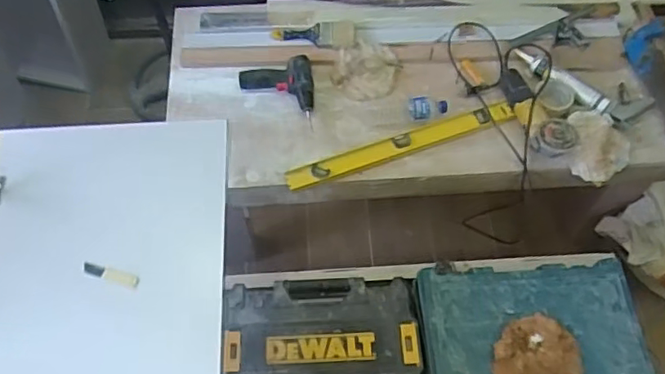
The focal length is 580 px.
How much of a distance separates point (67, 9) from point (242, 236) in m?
0.943

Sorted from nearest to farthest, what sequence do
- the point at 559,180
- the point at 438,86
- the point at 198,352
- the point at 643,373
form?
the point at 198,352, the point at 643,373, the point at 559,180, the point at 438,86

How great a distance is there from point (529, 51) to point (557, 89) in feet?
0.522

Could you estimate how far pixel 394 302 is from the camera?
1319 millimetres

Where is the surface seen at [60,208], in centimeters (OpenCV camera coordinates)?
(-48.1, 3.8, 103.3)

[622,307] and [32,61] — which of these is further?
[32,61]

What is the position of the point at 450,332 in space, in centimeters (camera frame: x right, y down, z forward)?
(25.7, 31.8, 127.3)

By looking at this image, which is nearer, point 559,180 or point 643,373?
point 643,373

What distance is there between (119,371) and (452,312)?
0.721m

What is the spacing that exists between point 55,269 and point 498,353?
885mm

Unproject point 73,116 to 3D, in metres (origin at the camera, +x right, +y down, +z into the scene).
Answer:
(-0.995, -0.271, 2.238)

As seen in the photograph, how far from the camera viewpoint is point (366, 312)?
4.296ft

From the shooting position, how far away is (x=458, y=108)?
1.527 metres

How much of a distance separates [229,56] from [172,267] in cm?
75.1

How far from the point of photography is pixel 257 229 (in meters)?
1.901

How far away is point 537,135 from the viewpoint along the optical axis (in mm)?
1372

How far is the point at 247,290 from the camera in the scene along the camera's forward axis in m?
1.342

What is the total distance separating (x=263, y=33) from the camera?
5.260 feet

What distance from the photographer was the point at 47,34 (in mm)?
2003

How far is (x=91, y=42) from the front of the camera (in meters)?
2.213

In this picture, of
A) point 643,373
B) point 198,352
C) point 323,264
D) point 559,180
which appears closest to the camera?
point 198,352

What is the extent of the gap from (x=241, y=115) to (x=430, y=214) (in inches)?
28.34
